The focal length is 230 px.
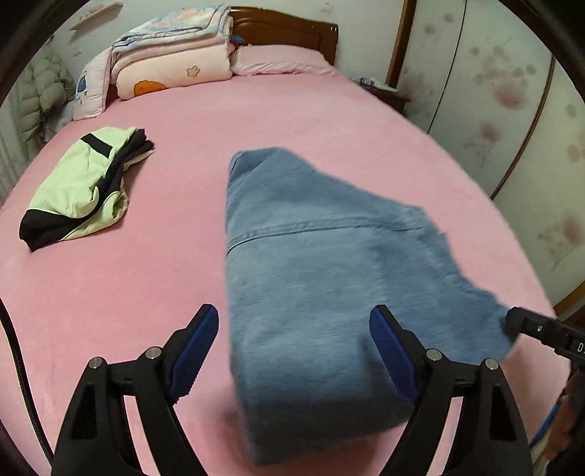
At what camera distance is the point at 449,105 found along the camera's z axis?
101.4cm

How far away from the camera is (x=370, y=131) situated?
0.532 m

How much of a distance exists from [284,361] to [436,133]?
5.788 ft

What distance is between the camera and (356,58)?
1.282 m

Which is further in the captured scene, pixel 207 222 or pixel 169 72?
pixel 169 72

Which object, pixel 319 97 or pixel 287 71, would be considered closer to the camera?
pixel 319 97

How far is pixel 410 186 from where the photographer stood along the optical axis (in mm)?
373

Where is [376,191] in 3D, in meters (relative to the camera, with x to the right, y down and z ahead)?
(0.141, -0.093, 0.346)

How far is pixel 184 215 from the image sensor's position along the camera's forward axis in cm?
27.5

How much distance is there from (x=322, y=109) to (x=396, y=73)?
1423mm

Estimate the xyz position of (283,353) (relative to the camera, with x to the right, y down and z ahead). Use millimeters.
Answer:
(-5, 62, 122)

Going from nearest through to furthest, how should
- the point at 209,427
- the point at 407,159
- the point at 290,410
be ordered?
the point at 290,410
the point at 209,427
the point at 407,159

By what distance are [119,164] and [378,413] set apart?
47.6 centimetres

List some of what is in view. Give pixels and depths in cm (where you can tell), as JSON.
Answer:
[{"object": "jeans", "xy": [310, 256]}, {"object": "pink pillow", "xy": [278, 60], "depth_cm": 97.7}, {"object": "wooden headboard", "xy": [292, 29]}, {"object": "wardrobe", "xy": [512, 109]}, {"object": "folded green-and-black garment", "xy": [80, 187]}]

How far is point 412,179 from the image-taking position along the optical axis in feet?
1.290

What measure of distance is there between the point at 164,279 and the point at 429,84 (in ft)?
6.447

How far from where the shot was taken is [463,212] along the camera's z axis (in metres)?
0.348

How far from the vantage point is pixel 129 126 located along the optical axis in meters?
0.496
